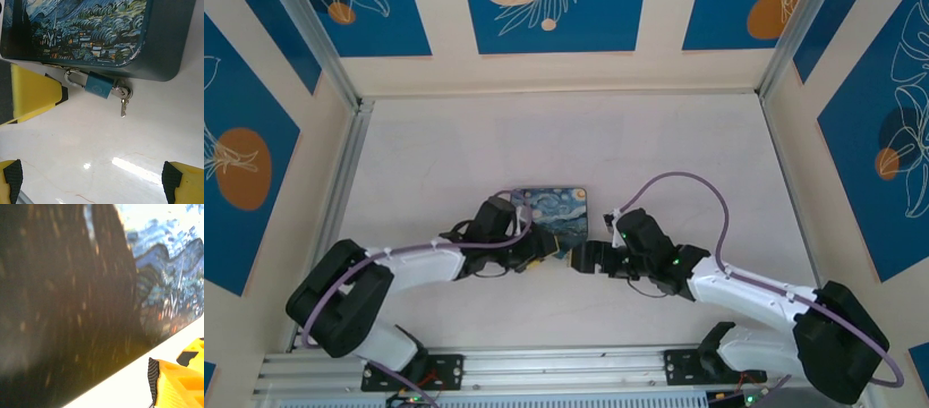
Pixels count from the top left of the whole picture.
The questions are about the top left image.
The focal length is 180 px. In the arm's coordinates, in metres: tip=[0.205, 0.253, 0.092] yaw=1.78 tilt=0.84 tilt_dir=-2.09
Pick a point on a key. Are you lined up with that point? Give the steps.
Key: pixel (124, 99)
Spot straight below the gripper: (151, 148)
Error right in the picture ≈ -0.025 m
Error up in the picture ≈ 0.046 m
Picture right, in the arm's axes = (cos(yaw), sin(yaw)) = (cos(1.78), sin(1.78)) = (-0.208, 0.978)
Picture up, in the arm's axes = (-sin(yaw), cos(yaw)) = (-0.978, -0.208)
Move = error right × picture right + error up × picture up = -0.025 × (-0.208, 0.978) + 0.046 × (-0.978, -0.208) = (-0.040, -0.034) m
Target = tip + move = (0.205, 0.253) + (-0.040, -0.034) = (0.165, 0.219) m
Length of the move = √((-0.040)² + (-0.034)²) = 0.052 m
Lined up (within 0.02 m)? 0.052 ≥ 0.02, so no
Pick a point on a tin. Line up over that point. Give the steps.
Tin: pixel (95, 27)
Spot straight below the gripper: (151, 148)
Error right in the picture ≈ -0.003 m
Error up in the picture ≈ 0.082 m
Picture right, in the arm's axes = (cos(yaw), sin(yaw)) = (cos(1.78), sin(1.78)) = (-0.208, 0.978)
Picture up, in the arm's axes = (-sin(yaw), cos(yaw)) = (-0.978, -0.208)
Move = error right × picture right + error up × picture up = -0.003 × (-0.208, 0.978) + 0.082 × (-0.978, -0.208) = (-0.080, -0.020) m
Target = tip + move = (0.205, 0.253) + (-0.080, -0.020) = (0.125, 0.233) m
Length of the move = √((-0.080)² + (-0.020)²) = 0.082 m
Already lined up (within 0.02 m)? 0.082 ≥ 0.02, so no
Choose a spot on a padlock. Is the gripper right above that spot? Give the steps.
Padlock: pixel (99, 85)
Spot straight below the gripper: (151, 148)
Error right in the picture ≈ -0.044 m
Error up in the picture ≈ 0.059 m
Picture right, in the arm's axes = (cos(yaw), sin(yaw)) = (cos(1.78), sin(1.78)) = (-0.208, 0.978)
Picture up, in the arm's axes = (-sin(yaw), cos(yaw)) = (-0.978, -0.208)
Move = error right × picture right + error up × picture up = -0.044 × (-0.208, 0.978) + 0.059 × (-0.978, -0.208) = (-0.049, -0.055) m
Target = tip + move = (0.205, 0.253) + (-0.049, -0.055) = (0.156, 0.198) m
Length of the move = √((-0.049)² + (-0.055)²) = 0.074 m
Lined up (within 0.02 m)? 0.074 ≥ 0.02, so no
